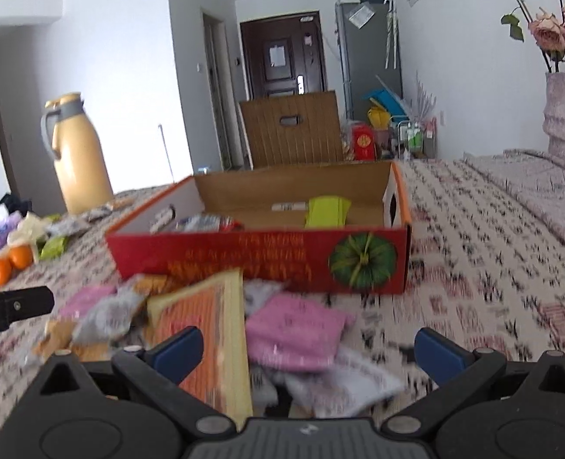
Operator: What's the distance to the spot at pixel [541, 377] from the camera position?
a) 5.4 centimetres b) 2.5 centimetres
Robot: a)
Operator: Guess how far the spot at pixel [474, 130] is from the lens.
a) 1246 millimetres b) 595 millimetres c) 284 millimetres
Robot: a)
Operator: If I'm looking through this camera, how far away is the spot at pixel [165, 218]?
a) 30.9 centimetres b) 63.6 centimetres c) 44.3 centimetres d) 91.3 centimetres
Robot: c)
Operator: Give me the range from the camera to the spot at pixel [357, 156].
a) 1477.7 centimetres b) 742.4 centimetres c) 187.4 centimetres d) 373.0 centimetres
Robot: c)
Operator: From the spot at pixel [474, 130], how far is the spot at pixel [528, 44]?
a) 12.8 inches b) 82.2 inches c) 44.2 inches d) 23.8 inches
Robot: d)
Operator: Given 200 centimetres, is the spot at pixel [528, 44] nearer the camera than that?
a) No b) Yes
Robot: b)
